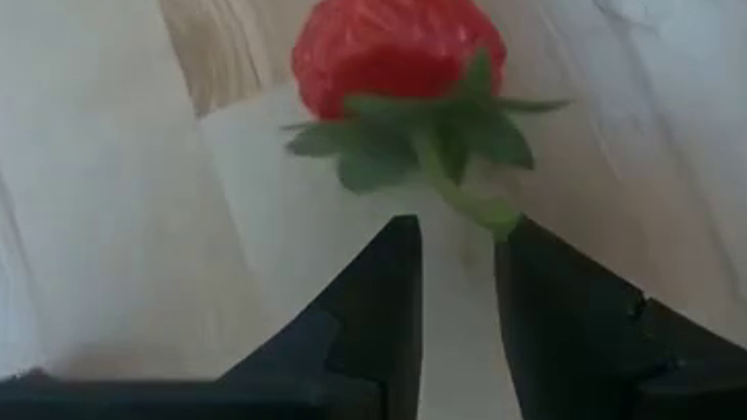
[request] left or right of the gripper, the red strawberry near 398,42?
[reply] Left
